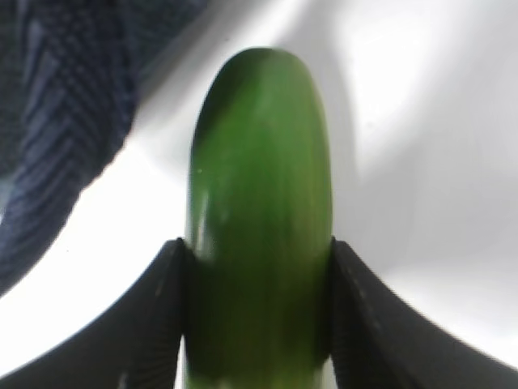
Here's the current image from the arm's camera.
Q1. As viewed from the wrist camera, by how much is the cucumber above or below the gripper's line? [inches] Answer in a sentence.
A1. Offset is 0.9 inches up.

